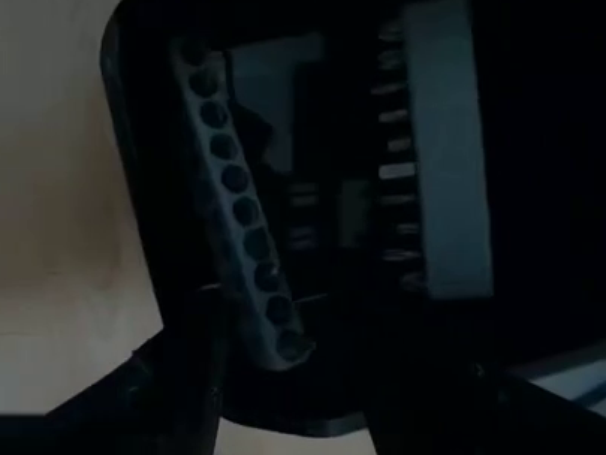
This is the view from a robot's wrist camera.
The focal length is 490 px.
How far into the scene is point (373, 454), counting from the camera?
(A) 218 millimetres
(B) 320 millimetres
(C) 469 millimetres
A
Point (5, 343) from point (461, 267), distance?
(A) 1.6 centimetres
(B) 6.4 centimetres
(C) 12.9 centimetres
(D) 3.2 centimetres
C
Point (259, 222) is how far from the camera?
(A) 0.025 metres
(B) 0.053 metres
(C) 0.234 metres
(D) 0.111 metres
D
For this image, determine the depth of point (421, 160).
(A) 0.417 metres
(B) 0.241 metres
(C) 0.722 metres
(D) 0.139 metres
D
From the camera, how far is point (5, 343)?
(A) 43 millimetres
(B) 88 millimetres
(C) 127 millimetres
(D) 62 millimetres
C
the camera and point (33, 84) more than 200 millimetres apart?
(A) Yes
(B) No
B
